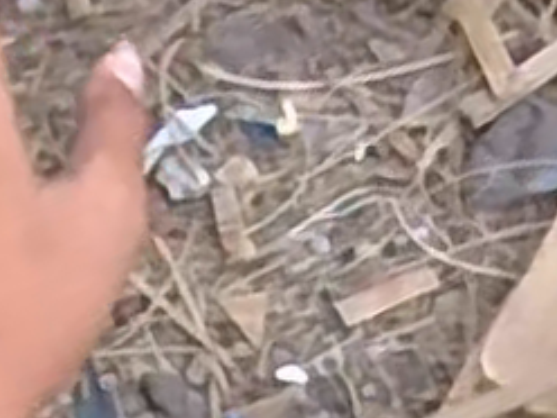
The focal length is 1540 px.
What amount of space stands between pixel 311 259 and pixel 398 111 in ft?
0.48

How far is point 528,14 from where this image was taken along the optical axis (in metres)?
1.11

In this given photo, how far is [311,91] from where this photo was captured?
1.08 meters

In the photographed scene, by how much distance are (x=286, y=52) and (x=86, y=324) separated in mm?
754

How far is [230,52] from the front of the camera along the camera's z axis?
3.666ft

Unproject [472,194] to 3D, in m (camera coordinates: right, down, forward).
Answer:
(0.127, -0.009, 1.001)

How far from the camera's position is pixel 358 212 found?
995 millimetres

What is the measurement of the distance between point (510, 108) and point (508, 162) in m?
0.05

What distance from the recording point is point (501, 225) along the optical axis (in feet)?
3.22

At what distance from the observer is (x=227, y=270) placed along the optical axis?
3.200 ft

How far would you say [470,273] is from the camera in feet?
3.12

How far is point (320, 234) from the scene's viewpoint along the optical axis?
985 millimetres

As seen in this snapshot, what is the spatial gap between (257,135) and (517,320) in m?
0.24

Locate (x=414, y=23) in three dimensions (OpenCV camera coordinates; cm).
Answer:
(9.9, -13.6, 112.6)

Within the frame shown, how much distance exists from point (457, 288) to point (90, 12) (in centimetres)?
38.2

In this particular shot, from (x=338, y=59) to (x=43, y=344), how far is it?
76.0cm

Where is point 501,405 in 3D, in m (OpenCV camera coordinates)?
(0.125, 0.111, 0.858)

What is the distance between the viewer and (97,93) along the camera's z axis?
0.42 m
